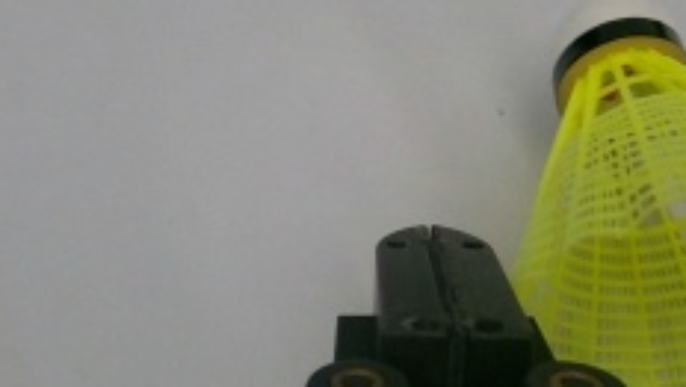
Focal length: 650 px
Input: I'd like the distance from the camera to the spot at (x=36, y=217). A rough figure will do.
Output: Around 6 inches
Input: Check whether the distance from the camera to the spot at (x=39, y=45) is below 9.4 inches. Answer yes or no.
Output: Yes
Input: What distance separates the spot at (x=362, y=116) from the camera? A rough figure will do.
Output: Around 6 inches
